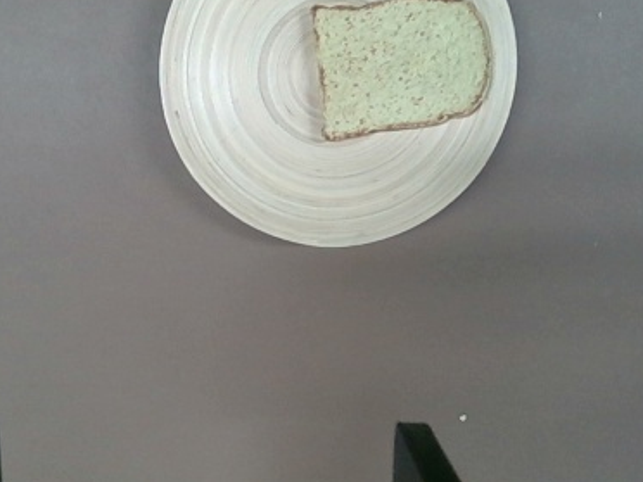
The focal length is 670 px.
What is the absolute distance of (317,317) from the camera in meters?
0.654

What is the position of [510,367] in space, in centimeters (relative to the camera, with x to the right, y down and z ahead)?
(18.0, 12.1, 67.7)

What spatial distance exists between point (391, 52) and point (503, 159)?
152 mm

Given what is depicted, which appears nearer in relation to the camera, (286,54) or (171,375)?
(286,54)

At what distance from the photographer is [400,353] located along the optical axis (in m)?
0.667

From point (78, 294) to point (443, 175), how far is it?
35.8cm

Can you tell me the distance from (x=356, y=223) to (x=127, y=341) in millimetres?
250

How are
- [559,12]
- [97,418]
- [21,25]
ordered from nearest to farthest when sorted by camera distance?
[21,25] < [559,12] < [97,418]

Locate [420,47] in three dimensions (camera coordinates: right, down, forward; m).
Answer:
(0.082, -0.164, 0.571)

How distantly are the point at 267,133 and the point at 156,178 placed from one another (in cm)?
11.3

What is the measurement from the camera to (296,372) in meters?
0.662

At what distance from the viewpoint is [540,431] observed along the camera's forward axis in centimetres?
69.3

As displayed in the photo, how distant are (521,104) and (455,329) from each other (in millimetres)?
219

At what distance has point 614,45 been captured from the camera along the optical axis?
2.045ft

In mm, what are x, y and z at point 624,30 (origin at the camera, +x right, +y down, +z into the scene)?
(267, -188, 621)

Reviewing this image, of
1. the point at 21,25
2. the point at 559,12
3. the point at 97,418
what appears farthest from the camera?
the point at 97,418

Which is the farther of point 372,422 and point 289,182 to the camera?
point 372,422

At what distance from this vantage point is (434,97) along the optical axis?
1.898 feet

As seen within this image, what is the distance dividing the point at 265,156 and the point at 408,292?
19.1 cm

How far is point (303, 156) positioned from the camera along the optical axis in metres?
0.608

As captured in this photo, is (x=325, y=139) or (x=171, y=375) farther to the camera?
(x=171, y=375)

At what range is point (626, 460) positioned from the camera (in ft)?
2.315

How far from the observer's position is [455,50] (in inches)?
22.36
